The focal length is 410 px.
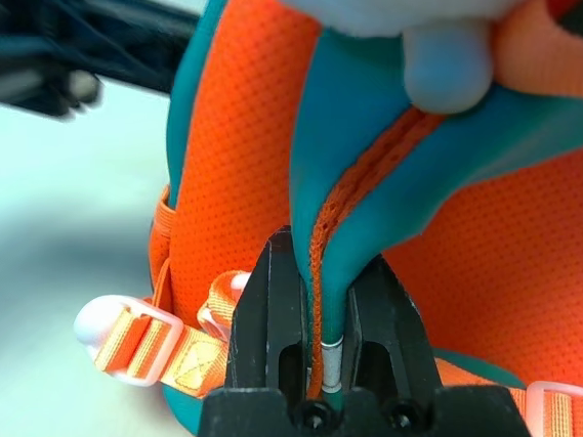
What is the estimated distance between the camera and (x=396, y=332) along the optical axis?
0.270 ft

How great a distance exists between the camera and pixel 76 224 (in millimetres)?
291

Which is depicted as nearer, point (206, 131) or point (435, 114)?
point (435, 114)

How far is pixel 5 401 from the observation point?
0.599 feet

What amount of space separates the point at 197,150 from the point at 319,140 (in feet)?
0.19

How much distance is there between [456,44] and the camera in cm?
6.4

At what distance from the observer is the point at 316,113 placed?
0.09 metres

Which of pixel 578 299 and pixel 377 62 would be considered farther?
pixel 578 299

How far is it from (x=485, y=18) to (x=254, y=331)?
0.07 metres

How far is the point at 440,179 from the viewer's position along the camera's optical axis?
0.256ft

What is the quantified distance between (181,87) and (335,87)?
69 millimetres

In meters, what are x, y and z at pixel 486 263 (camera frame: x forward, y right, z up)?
(0.123, 0.059, -0.014)

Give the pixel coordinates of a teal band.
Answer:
[373, 223]

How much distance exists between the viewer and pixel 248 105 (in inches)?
4.59

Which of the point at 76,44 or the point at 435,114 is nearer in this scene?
the point at 435,114

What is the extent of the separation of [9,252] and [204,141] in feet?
0.69

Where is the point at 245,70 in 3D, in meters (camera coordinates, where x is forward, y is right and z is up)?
(0.113, -0.013, 0.042)

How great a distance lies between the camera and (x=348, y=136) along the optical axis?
82mm
